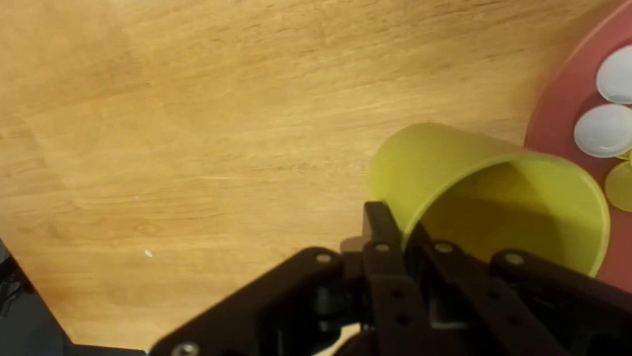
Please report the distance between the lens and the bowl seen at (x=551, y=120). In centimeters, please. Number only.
20.2

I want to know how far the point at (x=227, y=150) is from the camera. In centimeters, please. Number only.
32.6

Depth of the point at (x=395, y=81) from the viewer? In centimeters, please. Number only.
26.2

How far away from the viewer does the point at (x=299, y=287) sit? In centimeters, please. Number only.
10.7

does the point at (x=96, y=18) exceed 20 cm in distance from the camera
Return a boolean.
true

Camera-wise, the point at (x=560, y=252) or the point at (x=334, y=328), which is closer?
point at (x=334, y=328)

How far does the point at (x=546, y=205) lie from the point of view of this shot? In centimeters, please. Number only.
17.3

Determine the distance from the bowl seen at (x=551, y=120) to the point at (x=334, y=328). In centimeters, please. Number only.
15.0

